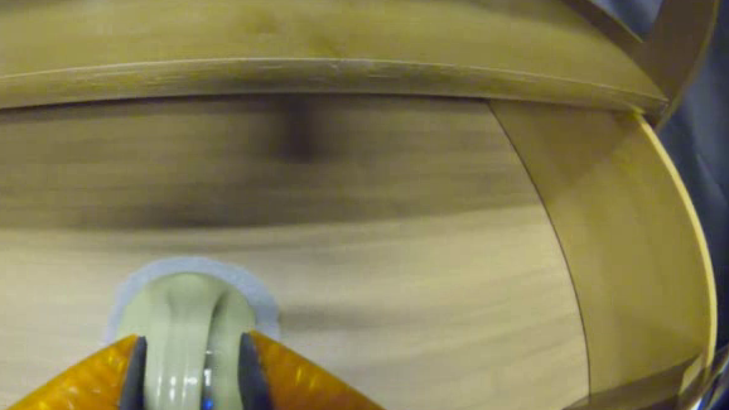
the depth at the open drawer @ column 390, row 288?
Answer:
approx. 204 mm
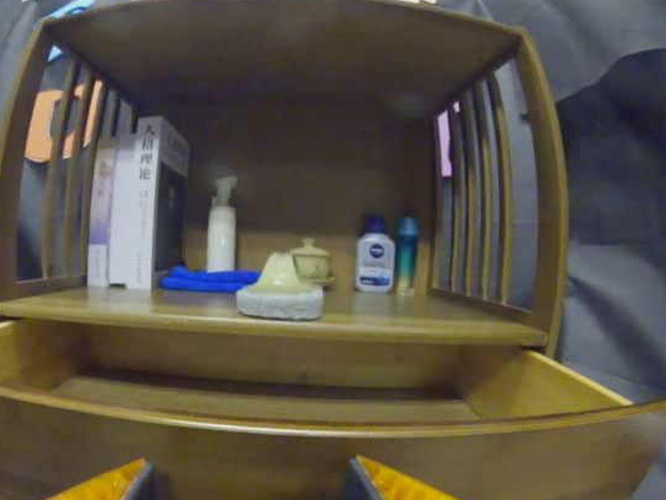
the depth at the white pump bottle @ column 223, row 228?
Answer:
approx. 604 mm
